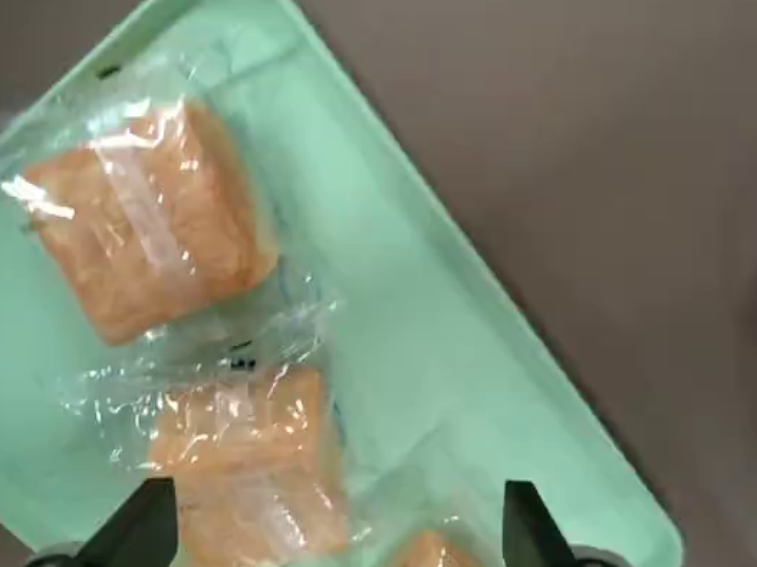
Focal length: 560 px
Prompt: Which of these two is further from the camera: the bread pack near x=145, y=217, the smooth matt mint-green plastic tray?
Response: the smooth matt mint-green plastic tray

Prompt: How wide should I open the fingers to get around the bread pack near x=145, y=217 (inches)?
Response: 3.0 inches

